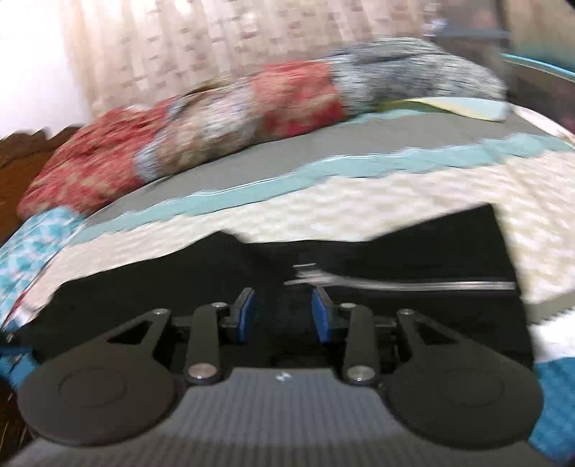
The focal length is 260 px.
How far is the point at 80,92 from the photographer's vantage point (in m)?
1.139

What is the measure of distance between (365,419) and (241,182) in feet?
1.788

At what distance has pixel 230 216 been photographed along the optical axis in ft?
1.497

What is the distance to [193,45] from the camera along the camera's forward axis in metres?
1.062

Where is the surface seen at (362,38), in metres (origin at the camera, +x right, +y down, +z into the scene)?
(0.403, -0.951, 1.041)

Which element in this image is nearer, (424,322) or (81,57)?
(424,322)

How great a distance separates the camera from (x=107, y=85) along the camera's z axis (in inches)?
45.63

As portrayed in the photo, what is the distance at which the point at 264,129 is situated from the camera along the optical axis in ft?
2.250

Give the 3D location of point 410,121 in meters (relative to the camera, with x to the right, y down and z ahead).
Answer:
(0.307, -0.258, 0.546)

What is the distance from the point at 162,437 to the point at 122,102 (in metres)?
1.690

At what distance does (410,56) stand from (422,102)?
199 mm

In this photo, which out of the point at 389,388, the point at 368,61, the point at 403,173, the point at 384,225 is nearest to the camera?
the point at 389,388

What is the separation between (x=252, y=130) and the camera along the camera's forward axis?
684 millimetres

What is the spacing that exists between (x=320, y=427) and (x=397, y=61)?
855 mm

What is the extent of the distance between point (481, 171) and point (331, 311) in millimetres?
377

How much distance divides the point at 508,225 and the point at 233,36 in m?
1.340

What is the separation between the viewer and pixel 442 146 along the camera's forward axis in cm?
41.3

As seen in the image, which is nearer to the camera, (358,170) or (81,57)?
(358,170)

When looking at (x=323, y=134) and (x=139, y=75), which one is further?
(x=139, y=75)

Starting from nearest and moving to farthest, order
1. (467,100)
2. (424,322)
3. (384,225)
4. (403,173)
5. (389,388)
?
(389,388) → (424,322) → (384,225) → (403,173) → (467,100)

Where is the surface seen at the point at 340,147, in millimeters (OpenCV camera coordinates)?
(123, -172, 533)

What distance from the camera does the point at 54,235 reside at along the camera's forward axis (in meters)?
0.668

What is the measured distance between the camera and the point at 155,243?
454 mm
